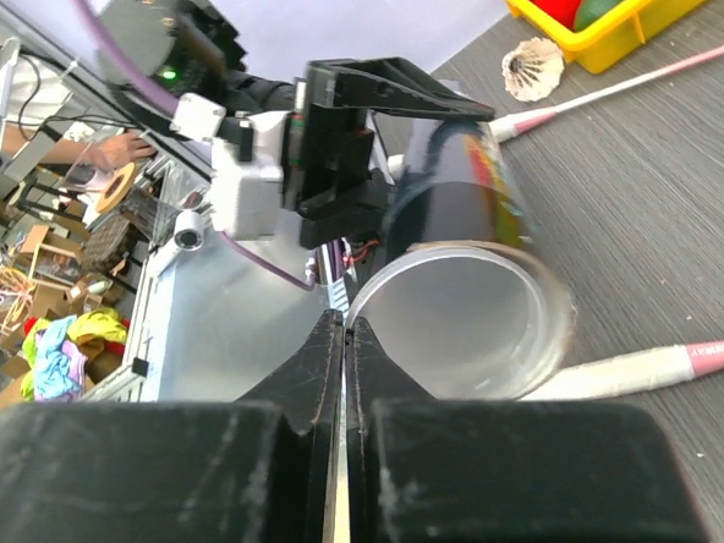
depth reading for the surface at x=350, y=125 - 32.4 centimeters
the surface at x=499, y=215 ↔ the surface at x=665, y=466 distance - 14.1 centimeters
distant one of the surface at x=665, y=466, the surface at x=702, y=18 - The surface at x=702, y=18
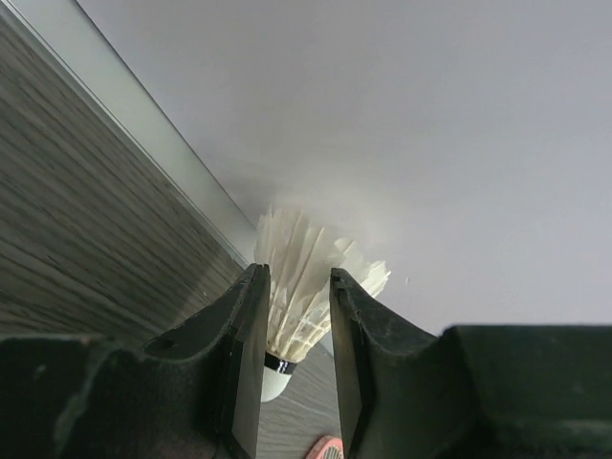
depth reading for the surface at x=516, y=252 - 17.1 centimeters
the surface at x=422, y=87 ↔ the surface at x=388, y=69 distance - 1.1 centimeters
distant one of the surface at x=422, y=87, the surface at x=396, y=181 - The surface at x=396, y=181
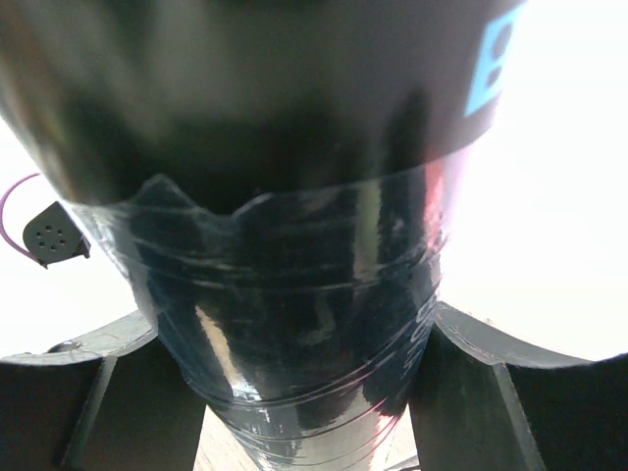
depth reading for the surface at x=392, y=337 - 7.7 centimeters
the surface at x=81, y=330 ↔ the surface at x=205, y=365 distance - 95.3 centimeters
distant one of the surface at x=81, y=330, the surface at x=253, y=423 - The surface at x=81, y=330
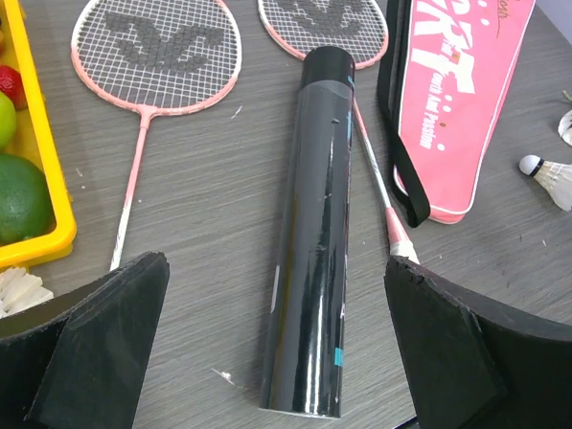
depth reading for the surface at x=492, y=28 - 63.5 centimeters
the surface at x=540, y=412 ↔ the surface at x=122, y=304 distance - 10.2 centimeters
distant one of the surface at x=543, y=190, the surface at x=293, y=278 - The surface at x=543, y=190
